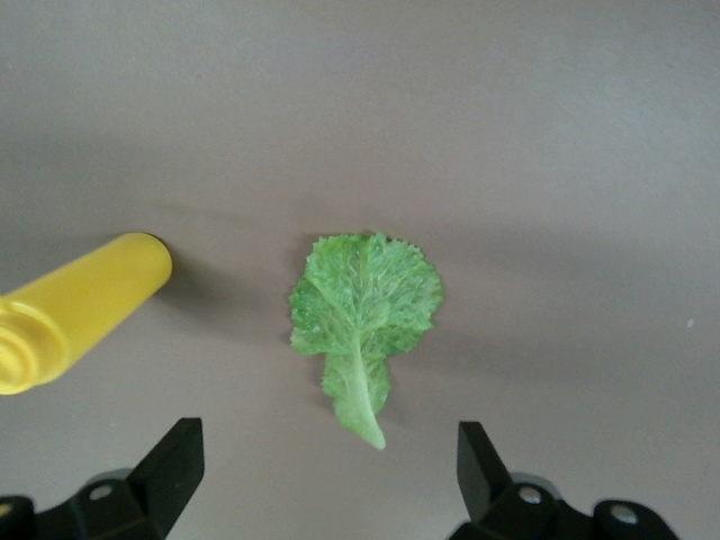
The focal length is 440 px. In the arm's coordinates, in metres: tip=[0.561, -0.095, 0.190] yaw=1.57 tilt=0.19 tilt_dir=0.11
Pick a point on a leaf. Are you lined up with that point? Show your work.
Leaf: at (366, 297)
Where the gripper would land: (341, 283)
Gap right in the image: about 0.018 m
Gap up in the image: about -0.012 m
Image right, in the arm's axes = (cos(yaw), sin(yaw)) = (cos(1.57), sin(1.57)) = (0.001, 1.000)
Image up, in the arm's axes = (-sin(yaw), cos(yaw)) = (-1.000, 0.001)
Move = gap right * image right + gap up * image up = 0.018 * (0.001, 1.000) + (-0.012) * (-1.000, 0.001) = (0.012, 0.018) m
Target = tip + move = (0.561, -0.095) + (0.012, 0.018) = (0.573, -0.077) m
Distance to move = sqrt(0.012^2 + 0.018^2) = 0.022 m
Lined up (within 0.02 m)? 0.022 >= 0.02, so no
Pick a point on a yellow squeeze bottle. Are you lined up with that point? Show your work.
Yellow squeeze bottle: at (53, 320)
Where the gripper would land: (341, 283)
Gap right in the image: about -0.139 m
Gap up in the image: about 0.022 m (as if seen from straight overhead; perspective puts the point's pixel below the landing spot)
Image right, in the arm's axes = (cos(yaw), sin(yaw)) = (cos(1.57), sin(1.57)) = (0.001, 1.000)
Image up, in the arm's axes = (-sin(yaw), cos(yaw)) = (-1.000, 0.001)
Move = gap right * image right + gap up * image up = -0.139 * (0.001, 1.000) + 0.022 * (-1.000, 0.001) = (-0.022, -0.139) m
Target = tip + move = (0.561, -0.095) + (-0.022, -0.139) = (0.539, -0.234) m
Distance to move = sqrt((-0.022)^2 + (-0.139)^2) = 0.141 m
Lined up (within 0.02 m)? 0.141 >= 0.02, so no
